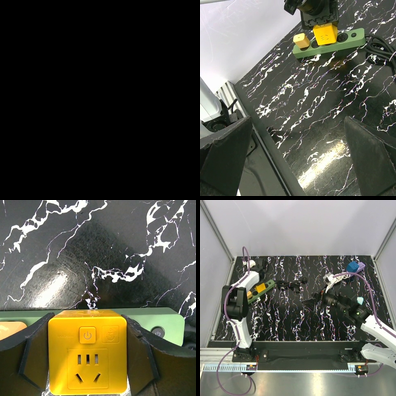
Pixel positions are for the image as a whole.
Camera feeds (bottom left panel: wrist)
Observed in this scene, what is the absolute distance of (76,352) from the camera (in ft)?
0.374

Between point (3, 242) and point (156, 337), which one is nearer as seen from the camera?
point (156, 337)

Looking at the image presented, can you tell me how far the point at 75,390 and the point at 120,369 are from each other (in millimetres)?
80

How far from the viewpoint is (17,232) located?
198 millimetres

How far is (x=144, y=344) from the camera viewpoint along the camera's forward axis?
0.079 m

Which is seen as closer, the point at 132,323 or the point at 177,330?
the point at 132,323

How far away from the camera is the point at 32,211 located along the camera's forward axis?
0.195m

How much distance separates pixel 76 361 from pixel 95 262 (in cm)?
13.4

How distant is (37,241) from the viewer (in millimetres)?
199

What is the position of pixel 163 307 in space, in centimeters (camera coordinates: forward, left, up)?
(20.9, -8.5, -1.2)

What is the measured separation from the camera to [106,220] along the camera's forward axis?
0.197 m

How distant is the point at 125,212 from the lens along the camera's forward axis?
0.644ft

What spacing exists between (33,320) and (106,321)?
4.26 inches

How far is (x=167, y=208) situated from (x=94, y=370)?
200 millimetres

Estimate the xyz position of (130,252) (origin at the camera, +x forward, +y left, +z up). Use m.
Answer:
(0.203, -0.041, 0.057)

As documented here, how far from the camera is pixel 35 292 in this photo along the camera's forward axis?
0.208 metres

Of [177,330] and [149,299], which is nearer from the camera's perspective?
[177,330]

